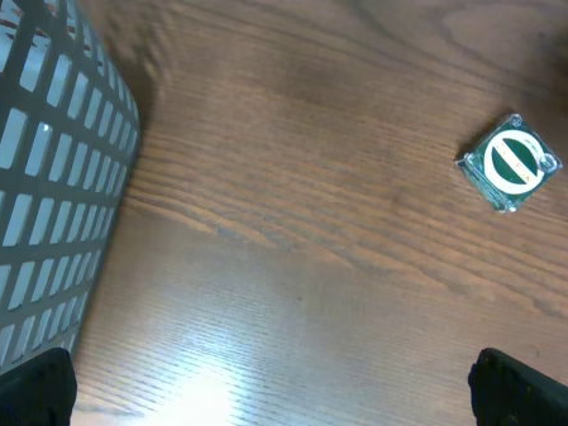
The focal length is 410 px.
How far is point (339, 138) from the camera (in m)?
0.385
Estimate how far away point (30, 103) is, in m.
0.189
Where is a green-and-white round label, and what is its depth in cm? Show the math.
Pixel: (514, 152)
Edge pixels: (513, 130), (513, 194)
Span in the image = 194 - 130 = 64 px
Actual span ≈ 5.2 cm
Depth = focal length * actual span / span in the image = 410 * 5.2 / 64 = 33.3 cm
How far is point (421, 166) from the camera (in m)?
0.382
